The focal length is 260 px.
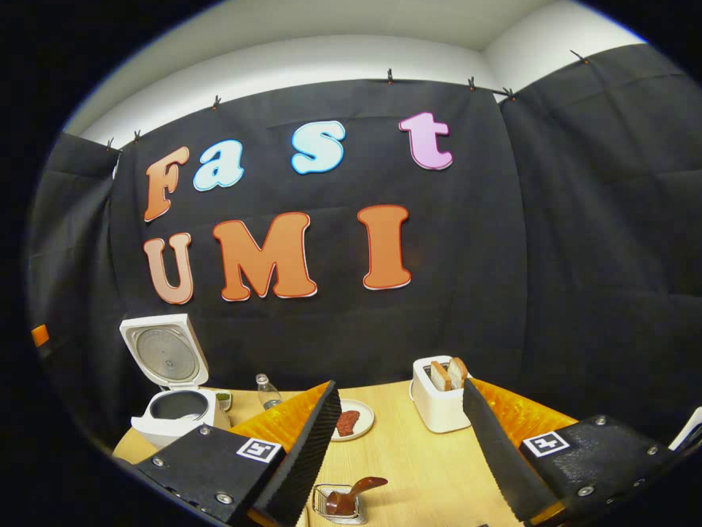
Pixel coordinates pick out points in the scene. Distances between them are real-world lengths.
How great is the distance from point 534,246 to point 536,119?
60.7cm

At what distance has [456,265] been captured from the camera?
839 millimetres

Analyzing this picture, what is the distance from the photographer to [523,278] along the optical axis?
0.832m

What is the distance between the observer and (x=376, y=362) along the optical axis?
864 mm

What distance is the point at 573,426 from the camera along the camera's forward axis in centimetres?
4.6

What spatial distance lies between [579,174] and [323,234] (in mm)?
911

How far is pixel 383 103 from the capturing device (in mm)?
808

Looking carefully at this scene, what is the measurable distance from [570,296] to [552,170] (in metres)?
0.528

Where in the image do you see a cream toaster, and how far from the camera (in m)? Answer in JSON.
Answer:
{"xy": [440, 400], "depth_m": 0.451}

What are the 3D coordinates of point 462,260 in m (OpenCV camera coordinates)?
(0.393, -0.015, 0.838)

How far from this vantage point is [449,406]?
0.449 m

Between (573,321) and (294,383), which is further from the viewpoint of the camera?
(294,383)

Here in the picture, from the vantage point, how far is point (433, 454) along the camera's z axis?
395 mm

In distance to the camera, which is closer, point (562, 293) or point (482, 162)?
point (562, 293)

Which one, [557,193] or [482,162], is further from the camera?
[482,162]

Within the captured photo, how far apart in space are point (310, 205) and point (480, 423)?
0.829 metres

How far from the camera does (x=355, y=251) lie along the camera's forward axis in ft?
2.760

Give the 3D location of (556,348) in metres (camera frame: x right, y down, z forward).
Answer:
(0.728, 0.355, 0.646)
